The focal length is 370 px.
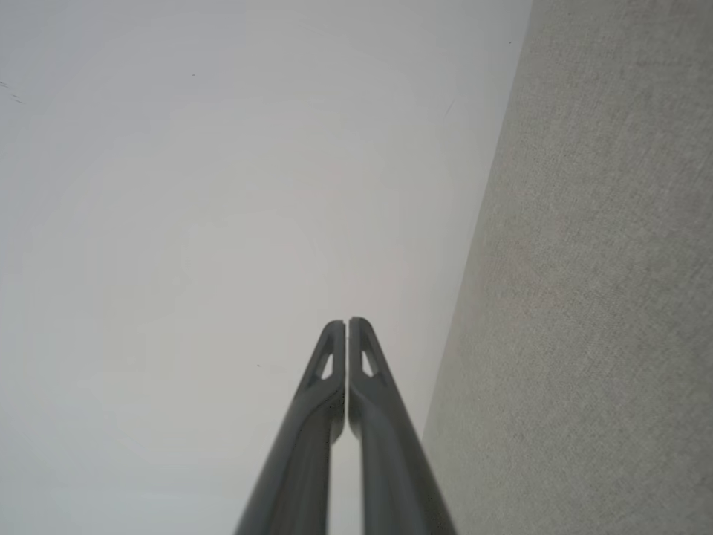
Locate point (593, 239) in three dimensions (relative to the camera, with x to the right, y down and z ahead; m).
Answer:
(0.131, -0.016, 0.208)

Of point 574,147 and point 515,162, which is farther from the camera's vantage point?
point 515,162

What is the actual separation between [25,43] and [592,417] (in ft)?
2.30

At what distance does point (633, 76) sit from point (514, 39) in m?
0.37

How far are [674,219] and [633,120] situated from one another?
0.06 m

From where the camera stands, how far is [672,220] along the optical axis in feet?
0.52

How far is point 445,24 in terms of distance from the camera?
0.47 metres

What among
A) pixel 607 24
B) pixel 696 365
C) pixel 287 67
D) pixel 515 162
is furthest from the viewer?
pixel 287 67

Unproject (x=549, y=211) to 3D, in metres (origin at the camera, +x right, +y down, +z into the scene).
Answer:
(0.132, -0.038, 0.255)

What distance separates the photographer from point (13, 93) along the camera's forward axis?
0.45m

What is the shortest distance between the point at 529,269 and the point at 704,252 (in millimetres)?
137

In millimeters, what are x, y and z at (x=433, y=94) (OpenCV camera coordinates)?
(104, -234, 499)

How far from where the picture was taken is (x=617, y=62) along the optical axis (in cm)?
19.4

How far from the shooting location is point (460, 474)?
1.411ft

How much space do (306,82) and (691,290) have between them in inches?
18.29

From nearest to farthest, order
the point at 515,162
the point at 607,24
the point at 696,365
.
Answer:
the point at 696,365, the point at 607,24, the point at 515,162

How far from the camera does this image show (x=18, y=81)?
1.465 ft

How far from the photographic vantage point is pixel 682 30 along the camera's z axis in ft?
0.50

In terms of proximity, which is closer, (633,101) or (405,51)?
(633,101)

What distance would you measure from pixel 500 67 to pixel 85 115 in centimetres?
56.2

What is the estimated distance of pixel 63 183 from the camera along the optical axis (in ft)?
1.64

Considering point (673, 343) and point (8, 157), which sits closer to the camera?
point (673, 343)

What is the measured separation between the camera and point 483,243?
38.6 centimetres
